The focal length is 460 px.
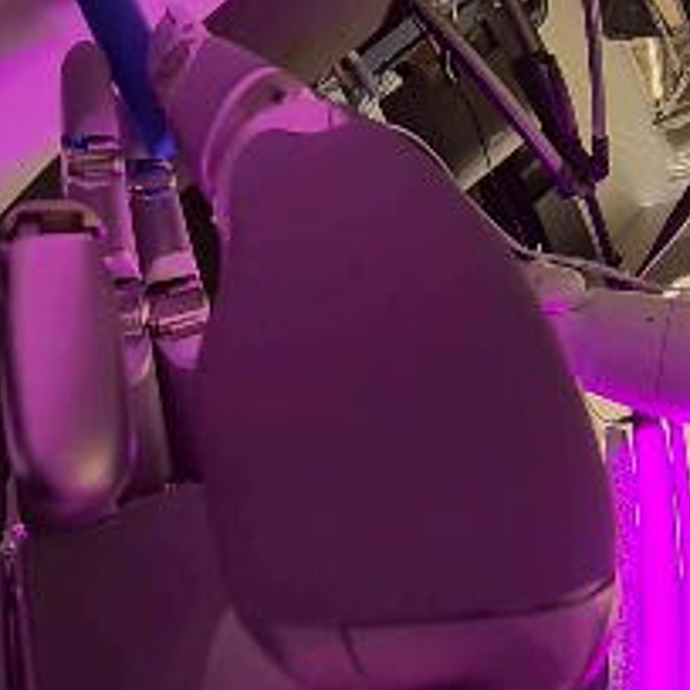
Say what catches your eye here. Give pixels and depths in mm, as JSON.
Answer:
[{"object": "blue peg", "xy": [113, 28], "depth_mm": 98}]

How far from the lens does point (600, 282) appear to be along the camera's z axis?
453mm

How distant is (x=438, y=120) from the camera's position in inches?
54.27

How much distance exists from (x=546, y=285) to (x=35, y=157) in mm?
450

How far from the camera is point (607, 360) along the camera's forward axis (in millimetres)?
419

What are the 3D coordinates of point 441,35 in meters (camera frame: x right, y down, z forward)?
(0.140, -0.316, 0.536)

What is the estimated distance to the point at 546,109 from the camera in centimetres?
61.9

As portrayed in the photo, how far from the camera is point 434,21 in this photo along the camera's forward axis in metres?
0.526

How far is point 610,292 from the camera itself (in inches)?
17.26

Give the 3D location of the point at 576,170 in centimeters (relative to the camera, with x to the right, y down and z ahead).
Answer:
(35.5, -18.8, 62.5)

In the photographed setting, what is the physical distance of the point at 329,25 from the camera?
1.236ft

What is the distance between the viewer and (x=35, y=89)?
12.8 centimetres
